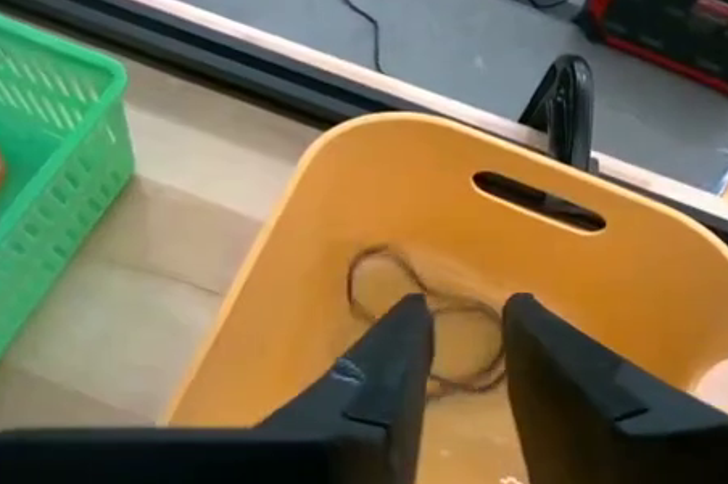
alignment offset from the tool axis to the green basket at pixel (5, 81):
18.0 cm to the left, 3.8 cm up.
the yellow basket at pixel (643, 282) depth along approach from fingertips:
6.4 cm.
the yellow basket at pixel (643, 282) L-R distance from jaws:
6.4 cm to the right.
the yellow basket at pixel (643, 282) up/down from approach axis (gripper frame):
2.4 cm down.
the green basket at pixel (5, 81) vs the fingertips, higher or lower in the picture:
Higher.
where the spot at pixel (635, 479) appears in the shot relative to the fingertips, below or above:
Below.
